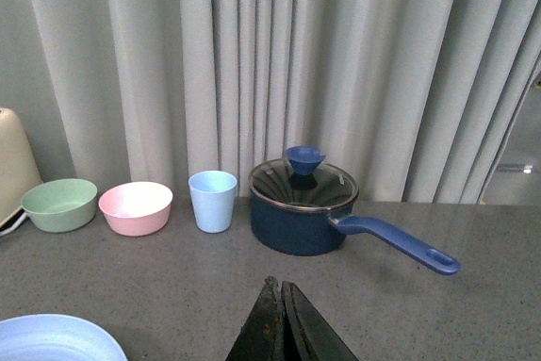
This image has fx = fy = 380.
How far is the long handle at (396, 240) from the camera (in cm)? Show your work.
Physical size ~ 17.6 cm
Edge pixels: (330, 213), (460, 266)
Size in pixels = sqrt((460 - 330)**2 + (266 - 213)**2) = 140 px
Depth = focal length * physical size / size in pixels = 380 * 17.6 / 140 = 47.8 cm
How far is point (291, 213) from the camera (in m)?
0.520
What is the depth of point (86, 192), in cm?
66.7
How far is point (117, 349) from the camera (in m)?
0.351
